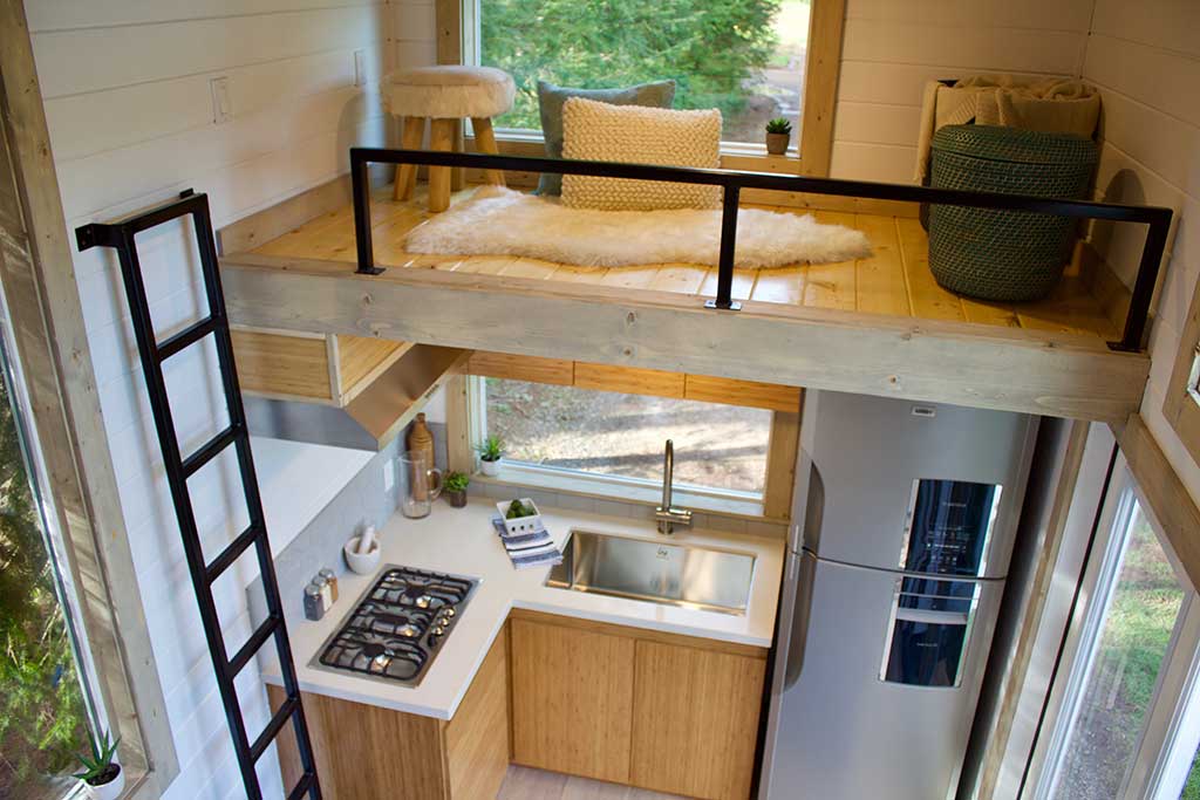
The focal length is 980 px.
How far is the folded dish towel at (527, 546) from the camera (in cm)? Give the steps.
Edges: (493, 518), (560, 560)
Actual size: about 29.6 cm
Apparent size = sqrt((560 - 493)^2 + (560 - 518)^2) = 79 px
Depth = focal length * actual size / apparent size = 980 * 29.6 / 79 = 367.2 cm
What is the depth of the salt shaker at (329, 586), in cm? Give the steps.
Edges: (324, 568), (337, 600)
Actual size: about 11.7 cm
Apparent size = sqrt((337 - 324)^2 + (600 - 568)^2) = 35 px
Depth = focal length * actual size / apparent size = 980 * 11.7 / 35 = 327.6 cm
